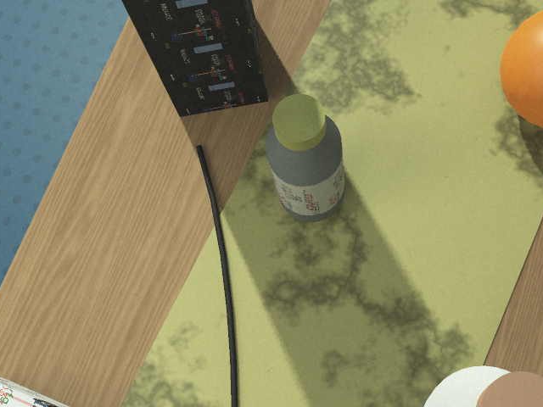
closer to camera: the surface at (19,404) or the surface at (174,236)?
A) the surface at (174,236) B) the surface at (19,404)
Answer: B
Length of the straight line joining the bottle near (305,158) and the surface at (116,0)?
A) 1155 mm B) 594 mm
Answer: A
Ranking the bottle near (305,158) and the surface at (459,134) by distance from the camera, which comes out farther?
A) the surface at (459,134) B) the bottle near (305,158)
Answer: A
